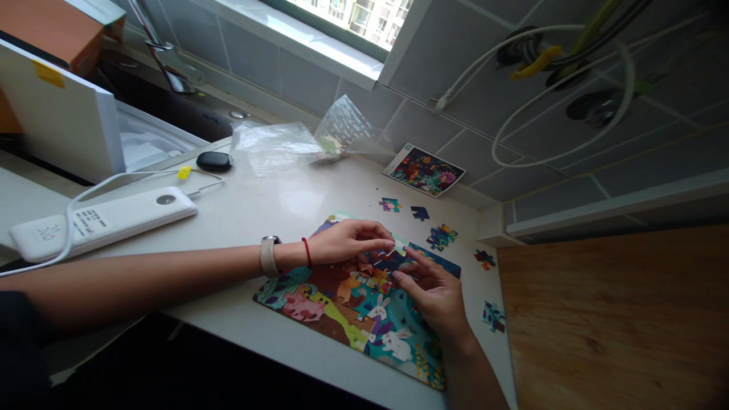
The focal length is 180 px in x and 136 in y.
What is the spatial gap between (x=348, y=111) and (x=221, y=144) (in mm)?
292

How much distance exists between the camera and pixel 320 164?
1.452 ft

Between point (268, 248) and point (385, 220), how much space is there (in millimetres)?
250

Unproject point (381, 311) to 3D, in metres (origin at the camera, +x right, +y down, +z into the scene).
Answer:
(0.034, 0.233, 0.277)

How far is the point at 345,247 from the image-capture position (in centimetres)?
23.7

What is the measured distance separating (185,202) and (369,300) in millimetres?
350

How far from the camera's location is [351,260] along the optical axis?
317mm

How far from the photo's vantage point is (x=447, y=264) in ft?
1.229

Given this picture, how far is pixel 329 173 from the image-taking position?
17.39 inches

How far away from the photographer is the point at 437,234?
0.415 m

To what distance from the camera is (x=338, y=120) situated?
33.3 centimetres

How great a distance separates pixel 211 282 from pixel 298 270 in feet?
0.352

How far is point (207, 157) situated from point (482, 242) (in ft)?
2.182

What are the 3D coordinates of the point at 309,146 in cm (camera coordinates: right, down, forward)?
(-10.1, -14.0, 35.5)

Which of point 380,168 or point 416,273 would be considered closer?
point 416,273

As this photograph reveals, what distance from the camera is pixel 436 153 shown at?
0.445 m

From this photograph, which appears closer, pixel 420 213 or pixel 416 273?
pixel 416 273

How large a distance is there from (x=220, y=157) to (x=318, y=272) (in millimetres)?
342

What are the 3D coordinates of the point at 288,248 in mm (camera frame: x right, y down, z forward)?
(-90, 83, 226)

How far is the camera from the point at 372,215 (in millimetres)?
398

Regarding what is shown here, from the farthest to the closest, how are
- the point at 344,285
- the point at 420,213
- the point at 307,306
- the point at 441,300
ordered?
the point at 420,213 → the point at 344,285 → the point at 307,306 → the point at 441,300

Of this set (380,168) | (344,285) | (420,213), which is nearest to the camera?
(344,285)

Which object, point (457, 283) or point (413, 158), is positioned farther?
point (413, 158)
